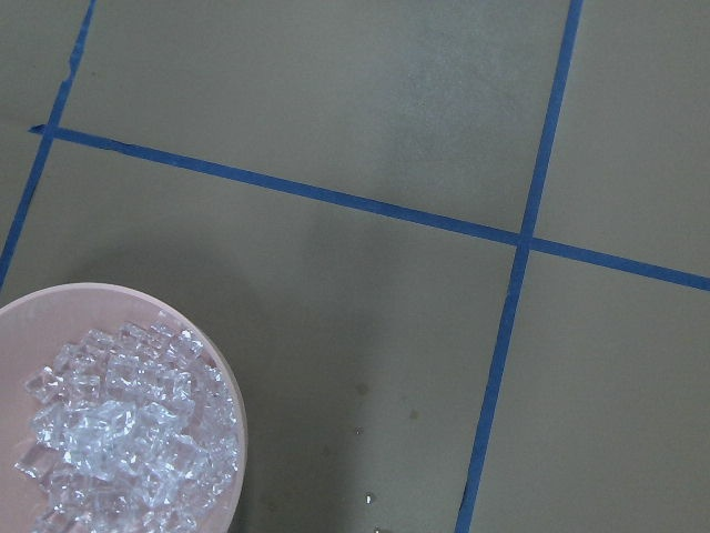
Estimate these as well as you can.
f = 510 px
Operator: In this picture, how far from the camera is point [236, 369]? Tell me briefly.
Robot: The range from the camera to point [236, 369] is 39.7cm.
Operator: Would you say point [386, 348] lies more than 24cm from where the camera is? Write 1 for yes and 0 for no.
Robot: 1
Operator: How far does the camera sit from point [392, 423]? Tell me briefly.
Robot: The distance between the lens and point [392, 423] is 38.6cm.
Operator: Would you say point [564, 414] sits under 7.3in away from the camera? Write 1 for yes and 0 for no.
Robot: 0
